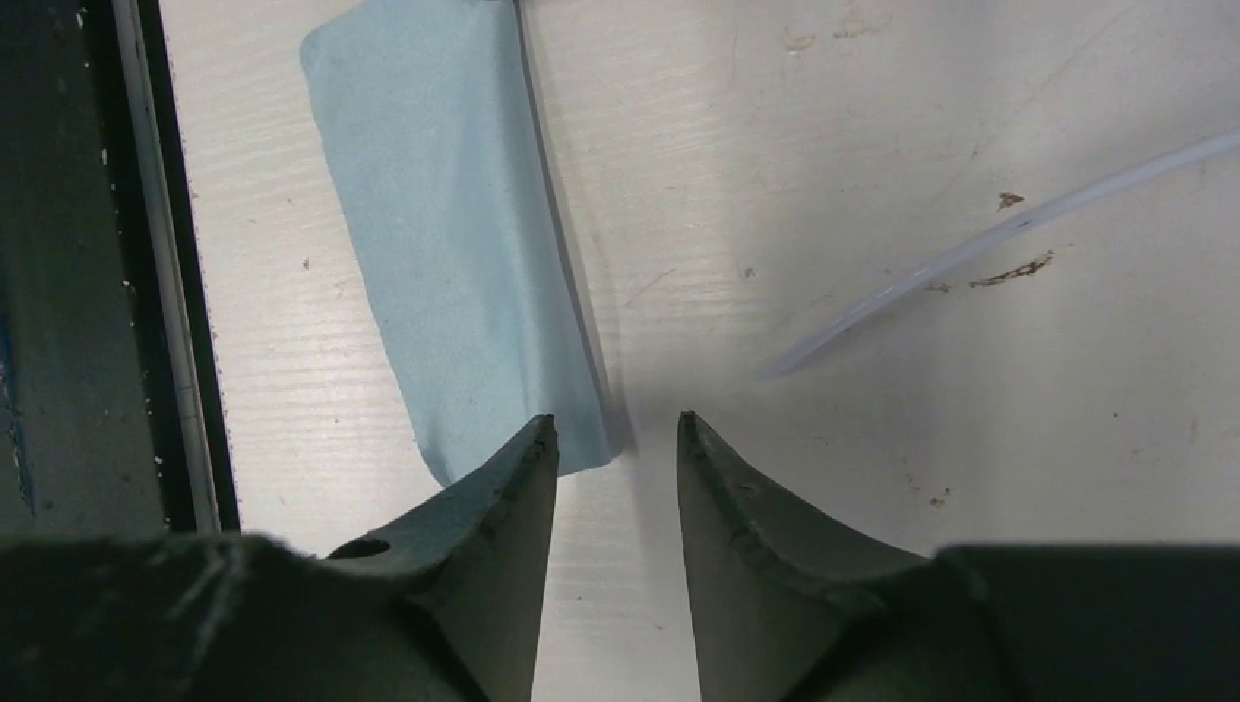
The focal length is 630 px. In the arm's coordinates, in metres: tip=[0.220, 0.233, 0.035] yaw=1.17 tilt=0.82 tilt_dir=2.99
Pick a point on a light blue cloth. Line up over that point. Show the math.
Light blue cloth: at (416, 73)
Where the gripper would land: (636, 416)
Offset right in the image ~ -0.063 m
Offset up in the image ~ 0.094 m
Image right, in the arm's axes = (cos(yaw), sin(yaw)) = (cos(1.17), sin(1.17)) = (0.390, 0.921)
Image up, in the arm's axes = (-sin(yaw), cos(yaw)) = (-0.921, 0.390)
Move = offset right * image right + offset up * image up = -0.063 * (0.390, 0.921) + 0.094 * (-0.921, 0.390) = (-0.111, -0.021) m
Goal = tip + move = (0.220, 0.233) + (-0.111, -0.021) = (0.109, 0.212) m
Distance to move = sqrt((-0.111)**2 + (-0.021)**2) = 0.113 m
Lined up before moving (within 0.02 m)? 0.113 >= 0.02, so no
